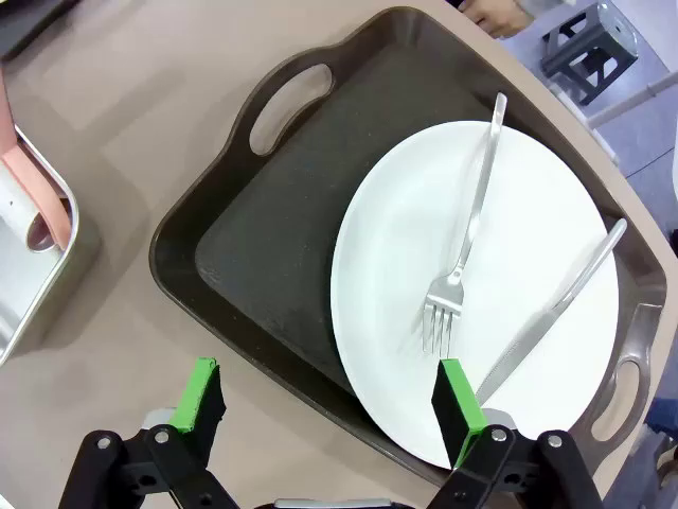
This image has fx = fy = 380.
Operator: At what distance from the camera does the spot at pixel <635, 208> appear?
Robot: 32.5cm.
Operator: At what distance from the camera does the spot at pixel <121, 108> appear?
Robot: 23.2cm.
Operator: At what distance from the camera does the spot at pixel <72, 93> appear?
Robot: 22.4cm.
